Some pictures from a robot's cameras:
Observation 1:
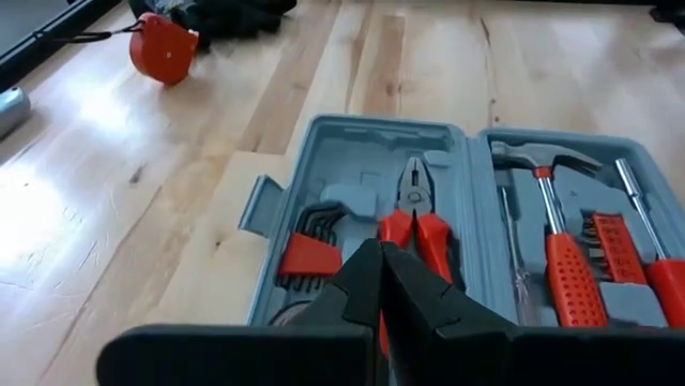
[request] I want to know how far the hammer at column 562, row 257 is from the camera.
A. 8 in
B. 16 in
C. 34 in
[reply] A.
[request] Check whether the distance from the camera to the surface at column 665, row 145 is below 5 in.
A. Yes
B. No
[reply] B.
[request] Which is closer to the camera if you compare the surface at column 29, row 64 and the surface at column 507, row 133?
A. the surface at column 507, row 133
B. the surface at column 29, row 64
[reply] A.
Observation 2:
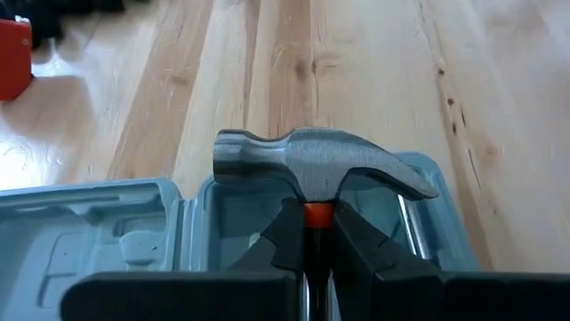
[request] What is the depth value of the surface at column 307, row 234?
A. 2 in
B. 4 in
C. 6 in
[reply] B.
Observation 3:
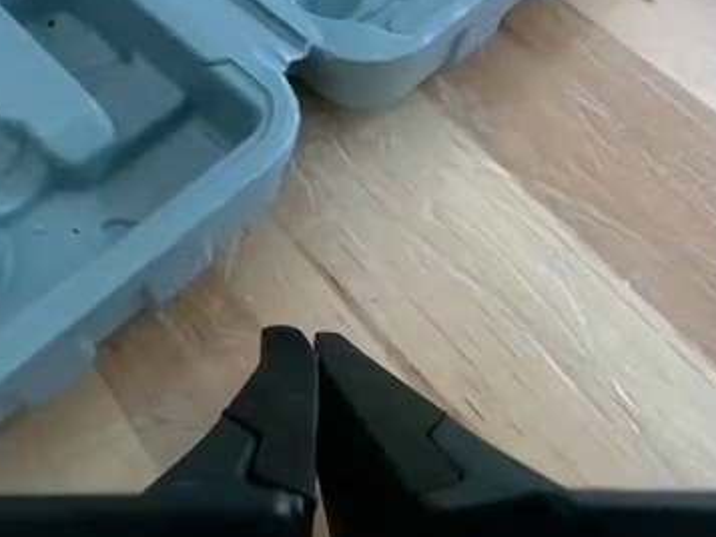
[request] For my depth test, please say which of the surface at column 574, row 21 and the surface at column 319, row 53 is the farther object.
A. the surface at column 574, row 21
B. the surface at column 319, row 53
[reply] A.
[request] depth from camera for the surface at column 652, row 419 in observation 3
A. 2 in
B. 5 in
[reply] B.
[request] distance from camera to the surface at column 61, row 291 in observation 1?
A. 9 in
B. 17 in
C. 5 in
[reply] A.
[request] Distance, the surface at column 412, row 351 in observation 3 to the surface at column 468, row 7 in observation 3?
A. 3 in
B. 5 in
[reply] A.
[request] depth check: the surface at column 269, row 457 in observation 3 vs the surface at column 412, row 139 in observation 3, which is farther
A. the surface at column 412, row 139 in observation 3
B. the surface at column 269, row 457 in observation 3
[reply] A.
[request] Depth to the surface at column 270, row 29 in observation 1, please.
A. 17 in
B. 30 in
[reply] A.
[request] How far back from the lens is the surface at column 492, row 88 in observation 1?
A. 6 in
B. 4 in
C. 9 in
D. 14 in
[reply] D.
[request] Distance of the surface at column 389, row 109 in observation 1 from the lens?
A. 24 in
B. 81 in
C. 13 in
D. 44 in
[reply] C.
